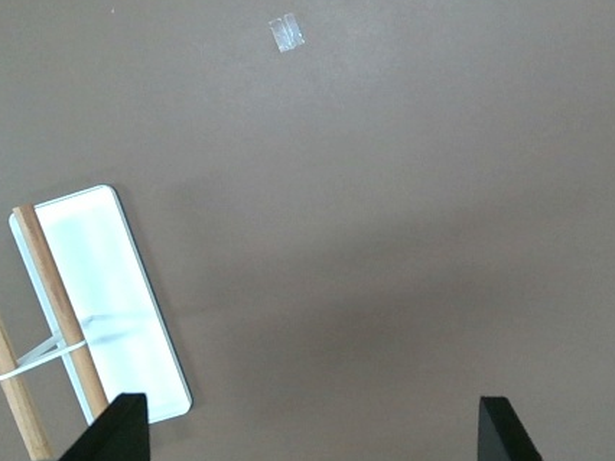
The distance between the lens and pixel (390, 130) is 0.514 m.
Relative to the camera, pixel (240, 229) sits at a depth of 0.546 m.
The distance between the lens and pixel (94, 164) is 0.548 m.
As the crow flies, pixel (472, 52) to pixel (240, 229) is 0.274 m.
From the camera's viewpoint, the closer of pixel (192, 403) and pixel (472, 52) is pixel (472, 52).
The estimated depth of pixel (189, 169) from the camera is 0.540 m.
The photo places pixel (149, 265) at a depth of 0.562 m.
